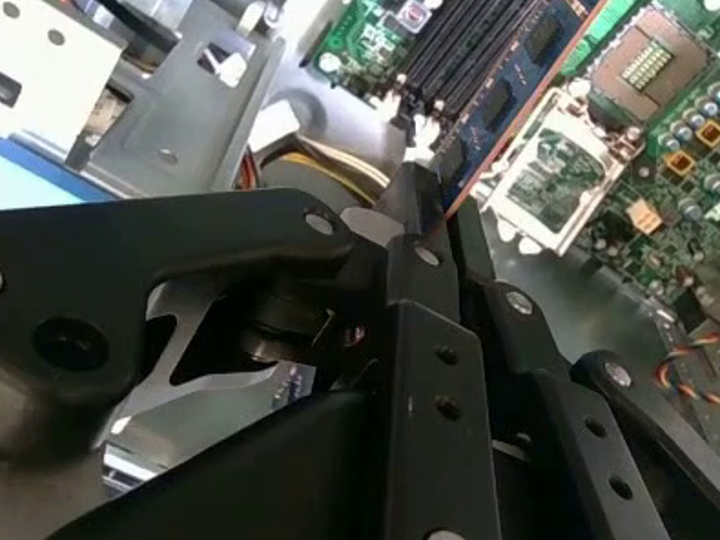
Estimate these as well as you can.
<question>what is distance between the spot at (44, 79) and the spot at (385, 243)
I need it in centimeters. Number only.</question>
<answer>9.4</answer>
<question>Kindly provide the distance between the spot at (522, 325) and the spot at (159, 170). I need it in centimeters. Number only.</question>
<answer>11.9</answer>
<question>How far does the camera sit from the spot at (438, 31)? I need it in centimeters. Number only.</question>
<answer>29.1</answer>
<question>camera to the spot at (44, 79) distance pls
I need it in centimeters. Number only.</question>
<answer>16.4</answer>
